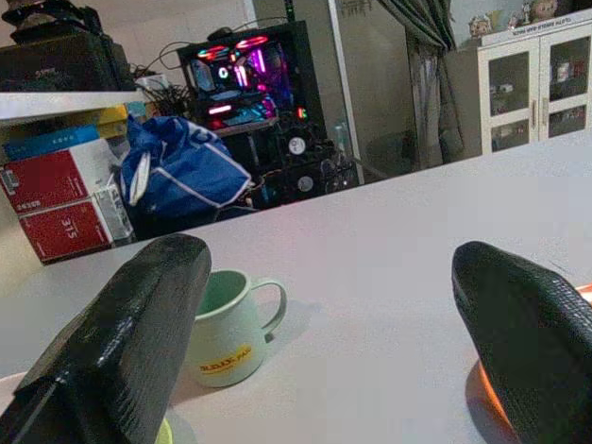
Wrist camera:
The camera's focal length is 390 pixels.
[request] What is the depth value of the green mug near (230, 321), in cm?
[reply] ~31.9 centimetres
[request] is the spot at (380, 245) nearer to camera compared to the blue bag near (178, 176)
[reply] Yes
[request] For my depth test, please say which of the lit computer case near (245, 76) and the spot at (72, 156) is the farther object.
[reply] The lit computer case near (245, 76)
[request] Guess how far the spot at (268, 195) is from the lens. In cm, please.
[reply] ~106.8 centimetres
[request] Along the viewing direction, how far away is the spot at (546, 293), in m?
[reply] ~0.068 metres
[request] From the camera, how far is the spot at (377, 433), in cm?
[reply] ~25.9 centimetres
